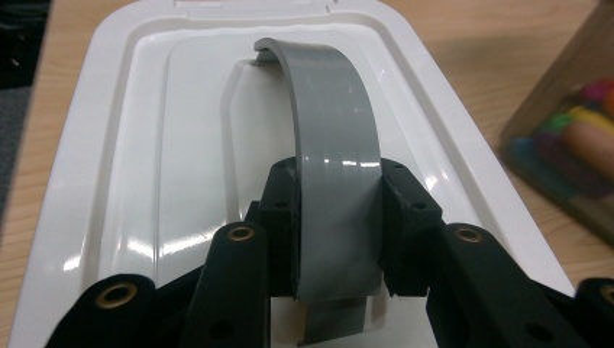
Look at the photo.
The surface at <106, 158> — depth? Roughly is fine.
It's roughly 176 mm from the lens.
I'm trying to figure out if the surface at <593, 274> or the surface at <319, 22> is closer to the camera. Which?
The surface at <593, 274> is in front.
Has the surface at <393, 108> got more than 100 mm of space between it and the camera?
yes
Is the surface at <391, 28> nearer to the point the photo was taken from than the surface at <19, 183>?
no
